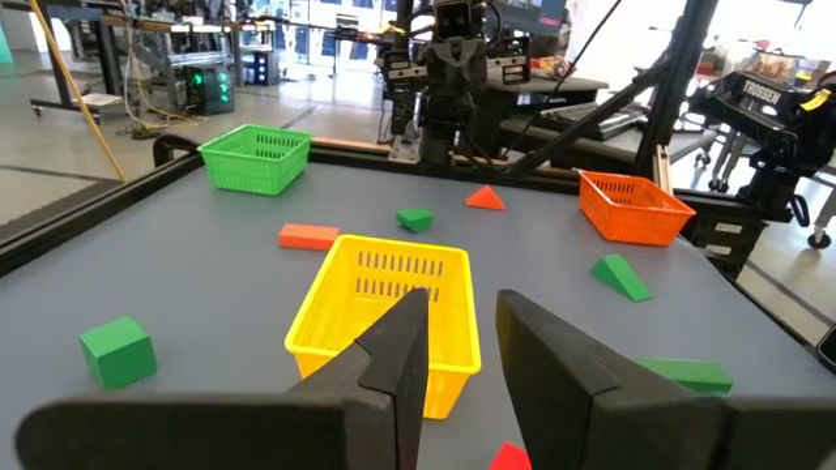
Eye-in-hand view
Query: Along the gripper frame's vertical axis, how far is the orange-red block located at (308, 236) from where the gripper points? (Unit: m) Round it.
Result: Shift 0.10m down.
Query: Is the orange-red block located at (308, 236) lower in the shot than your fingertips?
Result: No.
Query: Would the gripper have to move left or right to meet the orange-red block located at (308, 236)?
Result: Left, I think.
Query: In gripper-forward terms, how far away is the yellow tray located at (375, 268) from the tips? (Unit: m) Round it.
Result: Still 0.25m.
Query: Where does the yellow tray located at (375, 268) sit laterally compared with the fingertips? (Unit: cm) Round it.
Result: Approximately 5cm to the left.
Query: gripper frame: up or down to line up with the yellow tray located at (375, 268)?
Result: You'd move down.
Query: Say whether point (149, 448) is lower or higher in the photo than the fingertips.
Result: Point (149, 448) is lower in the photo.
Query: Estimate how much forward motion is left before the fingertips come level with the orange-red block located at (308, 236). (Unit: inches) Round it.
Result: Estimated 13in.
